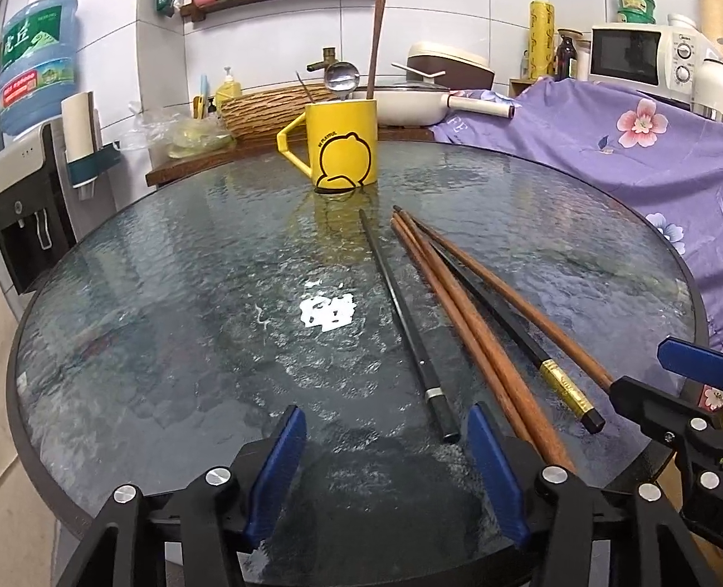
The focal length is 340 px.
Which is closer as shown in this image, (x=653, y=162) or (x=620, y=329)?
(x=620, y=329)

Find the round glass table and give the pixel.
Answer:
(166, 336)

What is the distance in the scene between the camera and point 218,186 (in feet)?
1.561

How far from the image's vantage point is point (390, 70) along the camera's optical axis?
3.664ft

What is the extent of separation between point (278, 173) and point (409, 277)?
0.365 meters

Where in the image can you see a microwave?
(635, 54)

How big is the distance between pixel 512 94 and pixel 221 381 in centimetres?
152.7

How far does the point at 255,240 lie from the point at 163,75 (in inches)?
40.45

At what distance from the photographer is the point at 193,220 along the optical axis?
360mm

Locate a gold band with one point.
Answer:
[562, 386]

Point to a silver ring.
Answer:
(434, 394)

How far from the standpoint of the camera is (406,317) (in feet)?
0.589

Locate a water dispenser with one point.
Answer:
(27, 208)

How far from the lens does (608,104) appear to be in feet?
2.233

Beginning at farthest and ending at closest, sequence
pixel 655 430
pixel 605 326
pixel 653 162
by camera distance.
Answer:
pixel 653 162
pixel 605 326
pixel 655 430

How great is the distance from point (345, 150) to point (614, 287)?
30.4 cm

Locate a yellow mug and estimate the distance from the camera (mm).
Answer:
[341, 144], 360 mm

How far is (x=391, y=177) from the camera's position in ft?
1.410

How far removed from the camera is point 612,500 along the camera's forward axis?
0.182ft

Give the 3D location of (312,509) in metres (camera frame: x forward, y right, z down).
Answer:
(0.100, -0.018, 0.074)

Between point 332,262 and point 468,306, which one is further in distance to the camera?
point 332,262

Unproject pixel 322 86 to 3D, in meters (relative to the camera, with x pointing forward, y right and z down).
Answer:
(0.799, -0.116, -0.560)

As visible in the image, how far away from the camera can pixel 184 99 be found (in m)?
1.008
